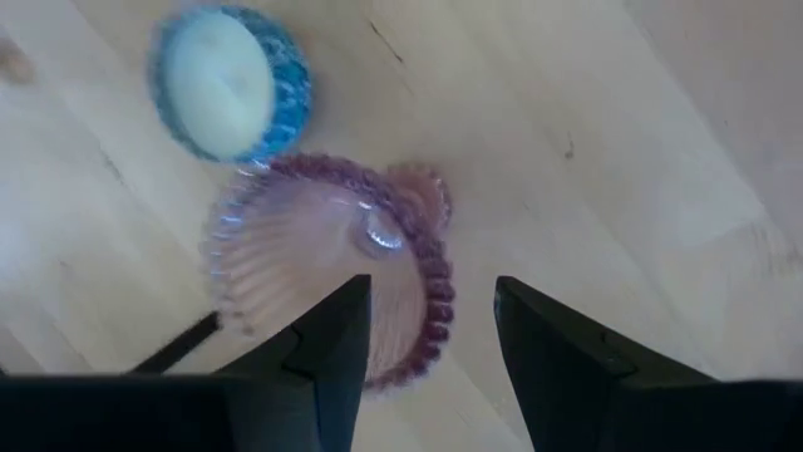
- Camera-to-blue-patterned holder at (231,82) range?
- About 6.4in
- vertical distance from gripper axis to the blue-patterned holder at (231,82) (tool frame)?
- Up by 2.1in
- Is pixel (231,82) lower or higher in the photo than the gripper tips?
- Higher
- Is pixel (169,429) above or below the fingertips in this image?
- Below
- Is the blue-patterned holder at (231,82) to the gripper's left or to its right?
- Left
